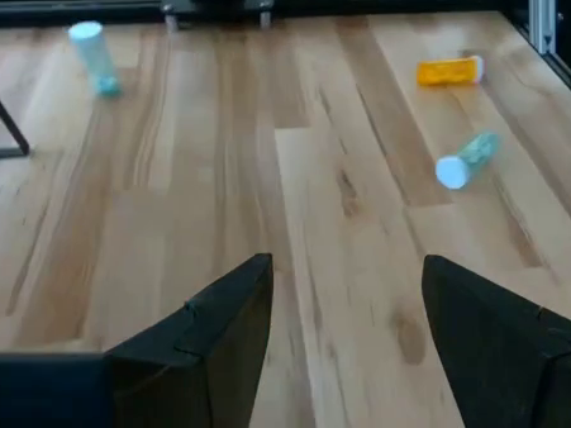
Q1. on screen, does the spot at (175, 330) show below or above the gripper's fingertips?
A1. below

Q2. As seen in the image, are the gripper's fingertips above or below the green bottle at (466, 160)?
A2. below

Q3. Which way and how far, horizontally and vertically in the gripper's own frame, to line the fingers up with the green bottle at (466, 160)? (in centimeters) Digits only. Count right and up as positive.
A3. (10.7, -2.3)

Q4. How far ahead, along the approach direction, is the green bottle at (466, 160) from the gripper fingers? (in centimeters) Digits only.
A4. 22.2

